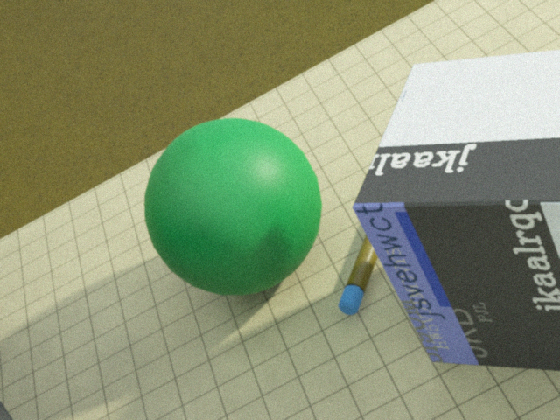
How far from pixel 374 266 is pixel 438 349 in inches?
2.31

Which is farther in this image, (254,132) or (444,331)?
(254,132)

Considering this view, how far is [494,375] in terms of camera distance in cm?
32.4

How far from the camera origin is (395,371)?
0.342 meters

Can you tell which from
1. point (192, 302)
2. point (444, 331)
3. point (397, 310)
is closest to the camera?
point (444, 331)

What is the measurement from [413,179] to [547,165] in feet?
0.124

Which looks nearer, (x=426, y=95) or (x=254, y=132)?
(x=426, y=95)

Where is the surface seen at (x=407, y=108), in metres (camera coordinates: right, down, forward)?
(0.039, -0.031, 0.312)

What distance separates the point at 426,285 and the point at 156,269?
161 millimetres

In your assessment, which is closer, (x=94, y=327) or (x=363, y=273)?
(x=363, y=273)

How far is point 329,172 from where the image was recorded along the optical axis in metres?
0.432

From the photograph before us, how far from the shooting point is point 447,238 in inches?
11.26

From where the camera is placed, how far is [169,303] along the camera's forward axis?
16.34 inches

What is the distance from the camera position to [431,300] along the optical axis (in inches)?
12.25

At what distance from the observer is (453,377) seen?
0.331 m

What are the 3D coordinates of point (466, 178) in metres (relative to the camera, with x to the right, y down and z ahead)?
(0.051, -0.009, 0.279)

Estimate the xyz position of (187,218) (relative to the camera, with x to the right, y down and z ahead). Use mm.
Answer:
(-32, 3, 356)

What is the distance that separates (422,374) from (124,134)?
1.824m

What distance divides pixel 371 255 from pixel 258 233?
0.157ft

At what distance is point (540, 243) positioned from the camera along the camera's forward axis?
27.3 cm

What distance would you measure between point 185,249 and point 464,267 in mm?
110

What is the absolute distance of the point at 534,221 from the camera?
26.8 centimetres

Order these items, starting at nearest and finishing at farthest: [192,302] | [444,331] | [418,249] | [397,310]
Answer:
[418,249] → [444,331] → [397,310] → [192,302]
